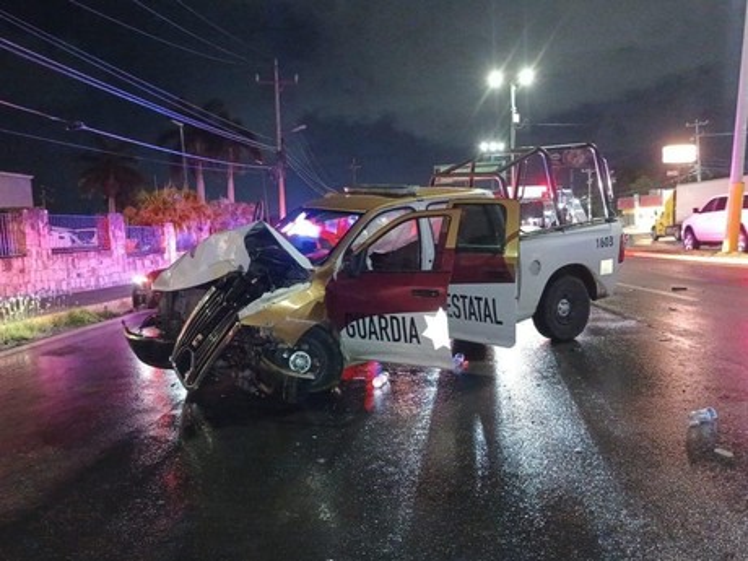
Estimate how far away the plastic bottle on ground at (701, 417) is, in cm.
568.4
